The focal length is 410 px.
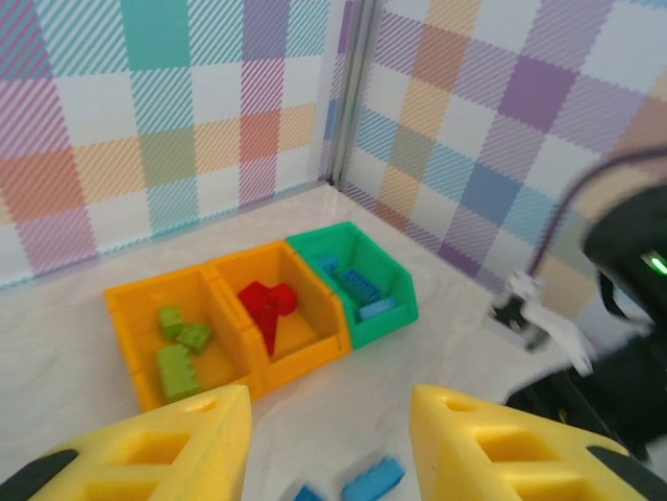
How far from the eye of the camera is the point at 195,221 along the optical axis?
2.424 feet

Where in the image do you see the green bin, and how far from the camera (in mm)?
(391,314), 551 mm

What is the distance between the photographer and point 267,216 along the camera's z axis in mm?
761

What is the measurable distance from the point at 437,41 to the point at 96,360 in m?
0.70

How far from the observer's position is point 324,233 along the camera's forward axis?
0.62 meters

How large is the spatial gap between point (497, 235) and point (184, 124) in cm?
55.7

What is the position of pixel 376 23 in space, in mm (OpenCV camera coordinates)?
(90, -419, 746)

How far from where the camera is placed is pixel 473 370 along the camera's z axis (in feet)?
1.83

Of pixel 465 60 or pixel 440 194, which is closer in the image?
pixel 465 60

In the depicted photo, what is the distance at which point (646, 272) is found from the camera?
205 millimetres

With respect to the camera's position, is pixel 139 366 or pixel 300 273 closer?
pixel 139 366

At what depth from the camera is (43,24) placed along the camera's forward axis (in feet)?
1.45

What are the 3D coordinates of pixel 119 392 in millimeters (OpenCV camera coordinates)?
(-232, 157, 452)

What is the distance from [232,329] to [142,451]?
0.40 metres

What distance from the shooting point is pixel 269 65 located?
67.4 centimetres

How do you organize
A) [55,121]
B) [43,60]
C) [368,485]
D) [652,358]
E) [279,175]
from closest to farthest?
[652,358]
[368,485]
[43,60]
[55,121]
[279,175]

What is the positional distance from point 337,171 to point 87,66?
1.758 ft

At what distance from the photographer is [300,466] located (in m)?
0.42
